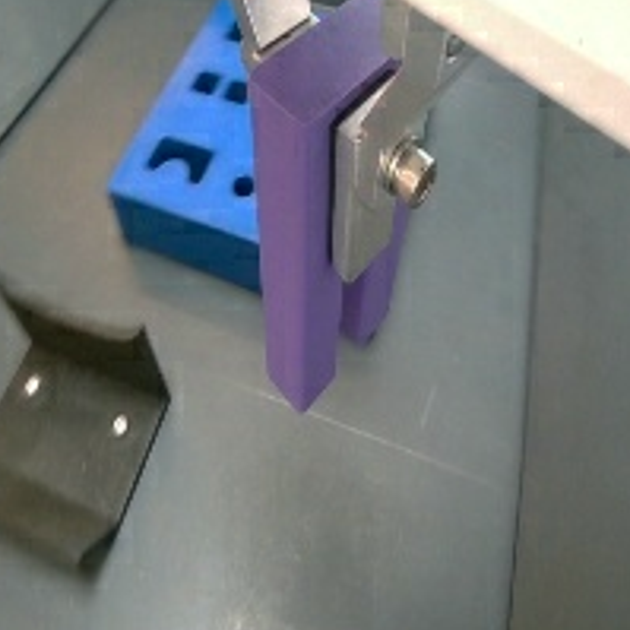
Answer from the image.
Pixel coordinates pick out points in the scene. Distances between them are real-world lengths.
Compute the norm of the vector from point (289, 163) to point (343, 454).
24.9 cm
From the camera, how far is point (546, 121)?
49.2 cm
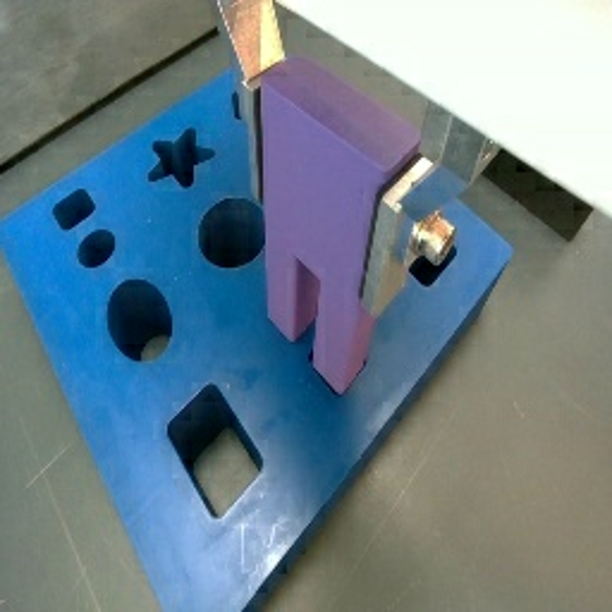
Compute the norm of the vector from point (70, 503) to point (178, 393).
9.2 cm
From the camera, how far is point (496, 572)?
19.8 cm
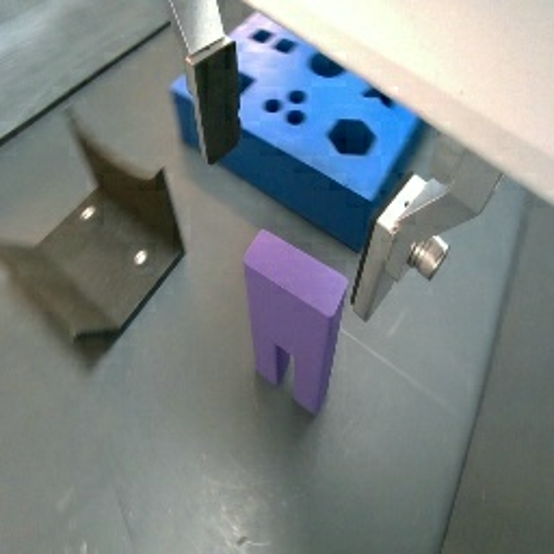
Compute the norm of the vector from point (260, 139) to point (431, 477).
24.0 cm
From the camera, how far is point (371, 111)?
31.8 cm
